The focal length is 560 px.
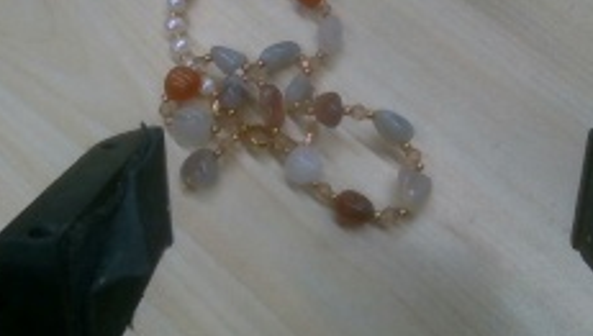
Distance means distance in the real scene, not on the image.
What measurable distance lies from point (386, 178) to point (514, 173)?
0.032m

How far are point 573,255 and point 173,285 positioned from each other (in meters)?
0.094

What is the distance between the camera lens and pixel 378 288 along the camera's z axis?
5.17 inches

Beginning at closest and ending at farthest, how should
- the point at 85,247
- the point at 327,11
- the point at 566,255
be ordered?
the point at 85,247 → the point at 566,255 → the point at 327,11

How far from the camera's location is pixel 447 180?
0.138 meters

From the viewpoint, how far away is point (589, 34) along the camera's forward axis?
5.80 inches

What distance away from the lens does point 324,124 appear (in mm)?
141

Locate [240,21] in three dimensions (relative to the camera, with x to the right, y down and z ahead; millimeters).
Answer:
(-16, -41, 155)

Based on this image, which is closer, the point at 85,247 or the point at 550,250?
the point at 85,247

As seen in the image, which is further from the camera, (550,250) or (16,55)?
(16,55)

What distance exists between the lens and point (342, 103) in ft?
0.471

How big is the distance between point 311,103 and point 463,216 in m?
0.047

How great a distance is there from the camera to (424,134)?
14.2cm

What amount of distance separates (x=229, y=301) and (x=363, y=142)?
0.050m

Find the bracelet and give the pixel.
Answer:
(283,98)

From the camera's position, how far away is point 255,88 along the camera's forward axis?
0.143 meters

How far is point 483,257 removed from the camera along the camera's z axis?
0.132 m

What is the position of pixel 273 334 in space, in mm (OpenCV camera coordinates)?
(-5, 37, 130)
